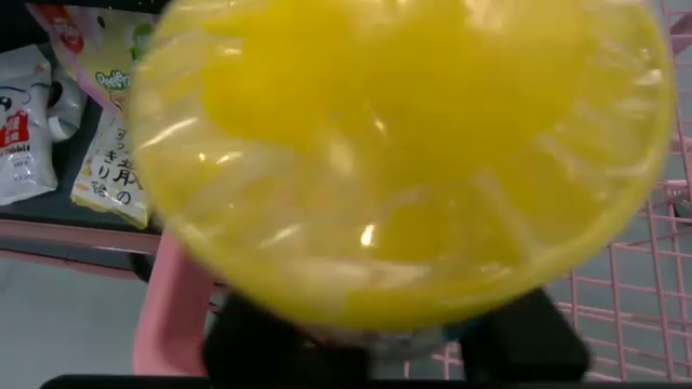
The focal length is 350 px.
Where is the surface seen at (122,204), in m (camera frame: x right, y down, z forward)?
(-0.265, 0.009, 0.425)

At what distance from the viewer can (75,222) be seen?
0.457m

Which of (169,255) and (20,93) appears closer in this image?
(169,255)

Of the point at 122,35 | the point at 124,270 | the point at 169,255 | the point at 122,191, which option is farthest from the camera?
the point at 124,270

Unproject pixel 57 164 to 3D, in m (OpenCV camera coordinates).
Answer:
(-0.403, -0.046, 0.499)

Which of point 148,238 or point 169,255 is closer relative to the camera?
point 169,255

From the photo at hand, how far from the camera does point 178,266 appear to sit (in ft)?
0.474

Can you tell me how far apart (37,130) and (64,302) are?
2.597 feet

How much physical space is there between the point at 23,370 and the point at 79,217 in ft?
3.071

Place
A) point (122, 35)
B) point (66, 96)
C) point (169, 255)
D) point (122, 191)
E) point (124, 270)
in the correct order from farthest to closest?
1. point (124, 270)
2. point (66, 96)
3. point (122, 191)
4. point (122, 35)
5. point (169, 255)

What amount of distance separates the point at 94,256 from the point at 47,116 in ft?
1.987

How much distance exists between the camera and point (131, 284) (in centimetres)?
97.9

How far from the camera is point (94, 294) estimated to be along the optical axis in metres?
1.009

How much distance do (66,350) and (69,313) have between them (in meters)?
0.098

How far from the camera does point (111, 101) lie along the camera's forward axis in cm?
31.7

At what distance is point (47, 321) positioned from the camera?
103.7 cm

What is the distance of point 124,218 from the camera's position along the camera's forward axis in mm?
428

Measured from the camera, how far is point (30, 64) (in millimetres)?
499

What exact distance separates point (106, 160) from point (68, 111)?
0.144m

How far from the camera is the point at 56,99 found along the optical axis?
505mm

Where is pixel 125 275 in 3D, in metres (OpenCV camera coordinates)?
(-0.570, 0.205, 0.928)

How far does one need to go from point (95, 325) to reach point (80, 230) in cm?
70.2

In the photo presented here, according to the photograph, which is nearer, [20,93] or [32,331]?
[20,93]
